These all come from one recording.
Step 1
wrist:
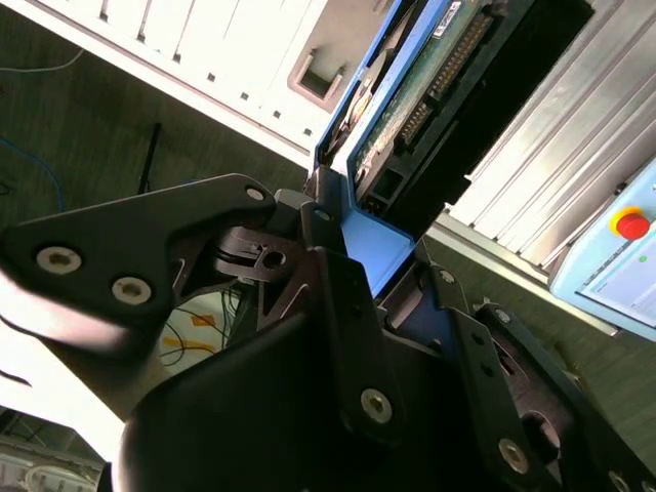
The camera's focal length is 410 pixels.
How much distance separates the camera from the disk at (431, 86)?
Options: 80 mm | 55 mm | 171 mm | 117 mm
117 mm
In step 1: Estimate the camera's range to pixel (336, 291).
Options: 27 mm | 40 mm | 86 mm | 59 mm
86 mm
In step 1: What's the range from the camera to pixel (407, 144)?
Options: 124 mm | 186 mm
124 mm
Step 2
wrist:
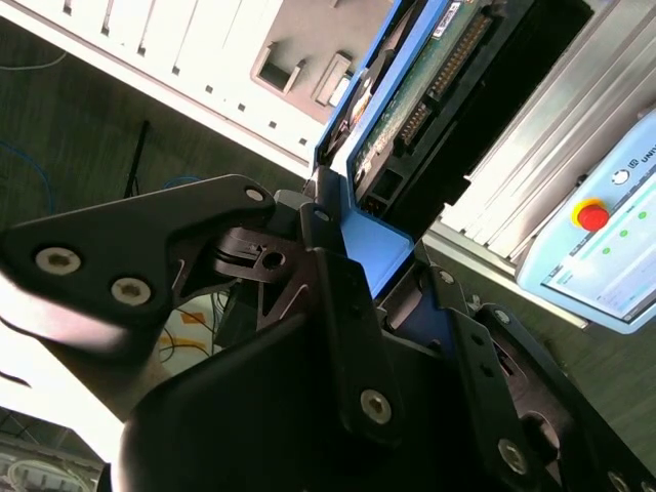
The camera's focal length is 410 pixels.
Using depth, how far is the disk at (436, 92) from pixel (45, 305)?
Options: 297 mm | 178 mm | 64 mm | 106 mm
106 mm
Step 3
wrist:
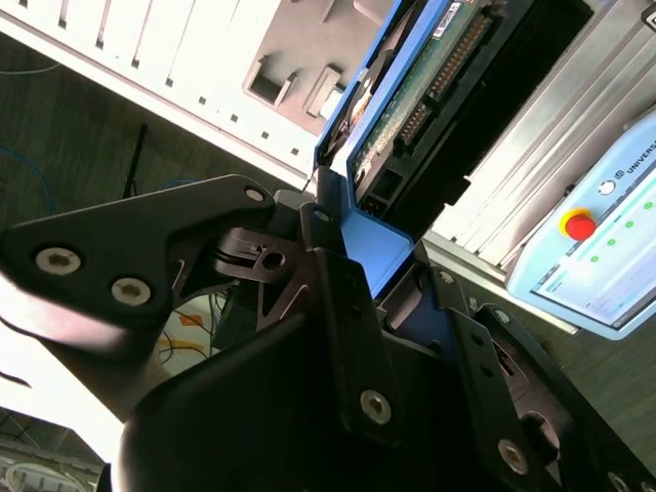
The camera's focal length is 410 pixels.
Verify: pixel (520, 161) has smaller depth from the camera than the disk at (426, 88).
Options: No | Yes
No
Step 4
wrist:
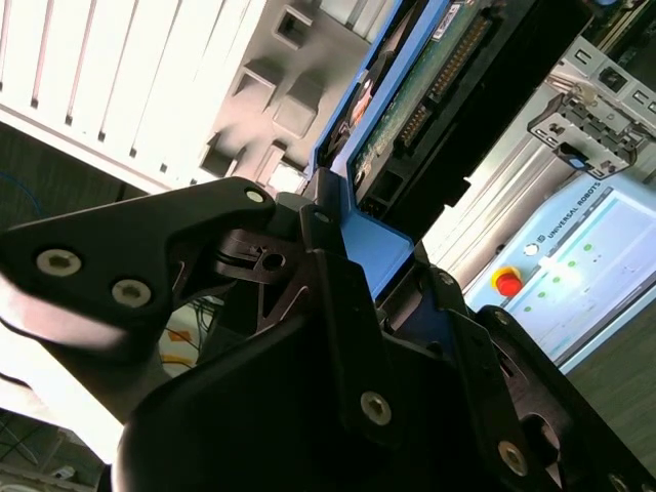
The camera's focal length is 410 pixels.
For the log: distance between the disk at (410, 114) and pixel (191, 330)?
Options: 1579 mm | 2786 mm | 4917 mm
1579 mm
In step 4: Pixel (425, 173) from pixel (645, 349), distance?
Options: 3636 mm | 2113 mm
2113 mm
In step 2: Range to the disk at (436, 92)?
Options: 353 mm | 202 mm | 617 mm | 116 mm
116 mm
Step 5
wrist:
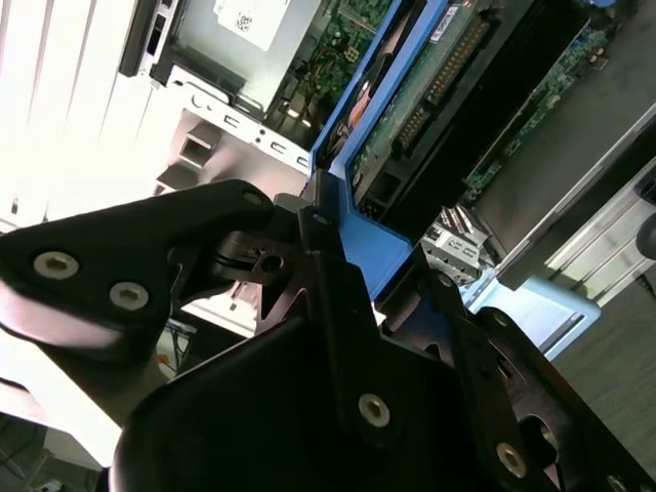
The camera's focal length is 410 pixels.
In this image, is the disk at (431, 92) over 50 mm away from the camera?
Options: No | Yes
Yes
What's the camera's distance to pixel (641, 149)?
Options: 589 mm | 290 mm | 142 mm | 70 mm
290 mm
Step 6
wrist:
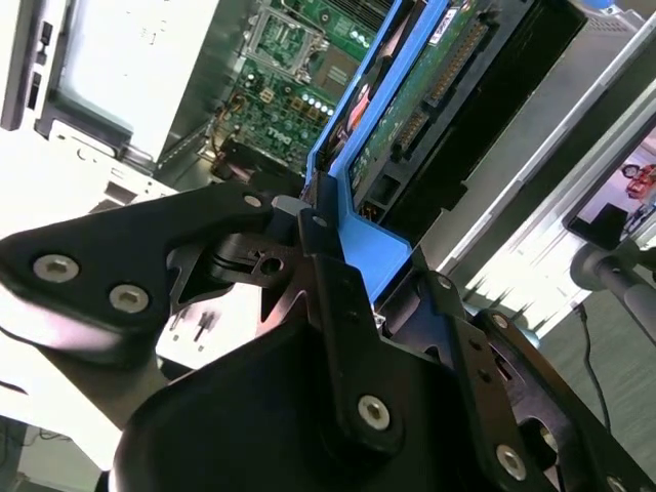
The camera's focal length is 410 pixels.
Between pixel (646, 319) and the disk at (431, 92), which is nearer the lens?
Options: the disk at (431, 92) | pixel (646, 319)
the disk at (431, 92)
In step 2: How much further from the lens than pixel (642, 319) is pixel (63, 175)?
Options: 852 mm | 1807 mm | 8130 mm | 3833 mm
852 mm
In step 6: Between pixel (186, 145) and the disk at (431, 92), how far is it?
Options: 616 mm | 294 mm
294 mm
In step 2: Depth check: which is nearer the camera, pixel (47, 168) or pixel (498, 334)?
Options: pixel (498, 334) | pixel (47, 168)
pixel (498, 334)
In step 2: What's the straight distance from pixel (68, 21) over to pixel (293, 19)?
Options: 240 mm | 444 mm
240 mm
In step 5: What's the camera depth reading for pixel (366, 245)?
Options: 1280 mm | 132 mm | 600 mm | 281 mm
132 mm
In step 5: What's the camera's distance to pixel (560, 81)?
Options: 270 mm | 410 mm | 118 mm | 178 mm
410 mm
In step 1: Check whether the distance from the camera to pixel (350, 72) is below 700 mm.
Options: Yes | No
Yes
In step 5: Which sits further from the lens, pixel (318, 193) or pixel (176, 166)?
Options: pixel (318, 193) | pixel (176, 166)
pixel (176, 166)
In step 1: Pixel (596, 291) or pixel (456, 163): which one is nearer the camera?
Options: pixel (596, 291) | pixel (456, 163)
pixel (456, 163)
